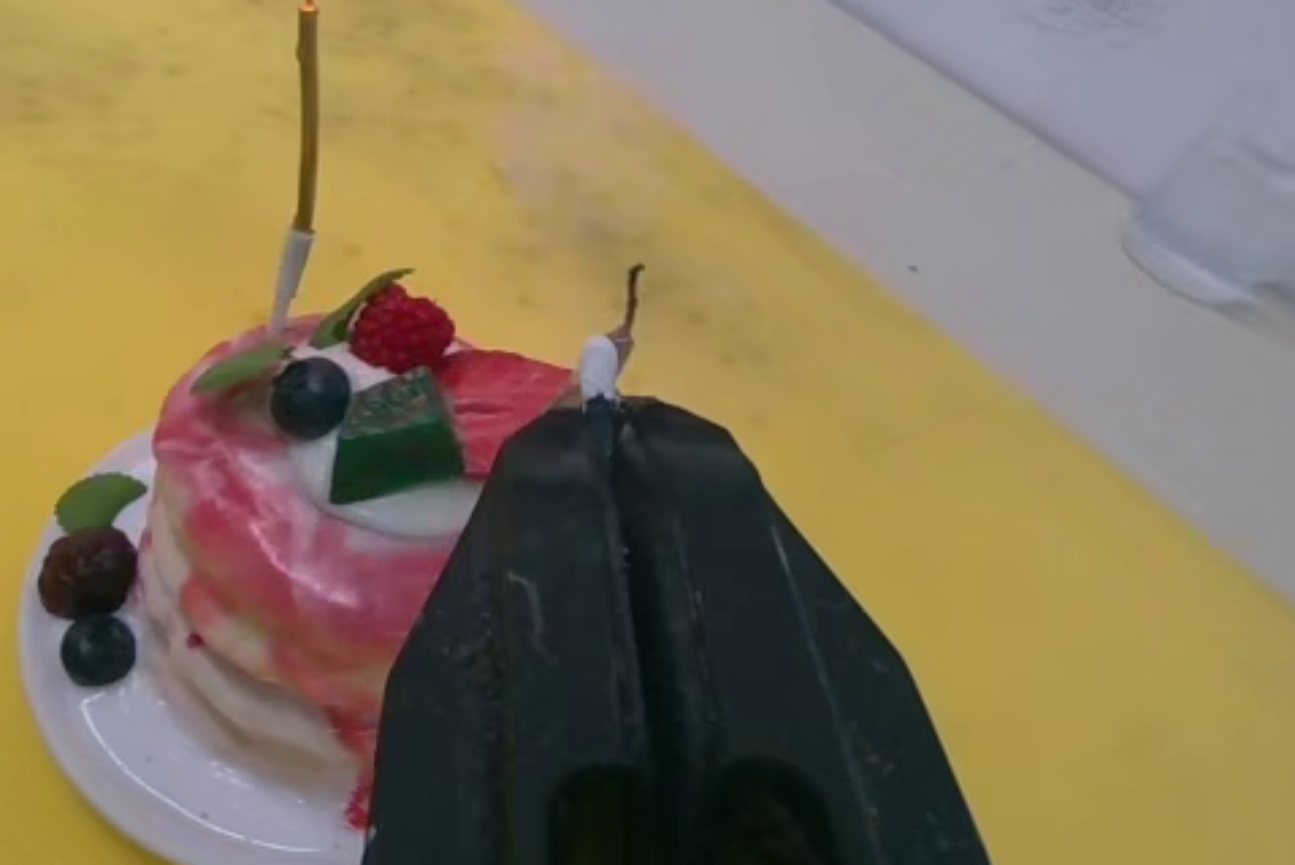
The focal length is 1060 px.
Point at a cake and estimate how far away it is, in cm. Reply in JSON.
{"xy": [326, 451], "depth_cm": 18.4}
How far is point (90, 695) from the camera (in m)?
0.204
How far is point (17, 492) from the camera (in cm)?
24.5
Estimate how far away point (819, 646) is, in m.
0.066
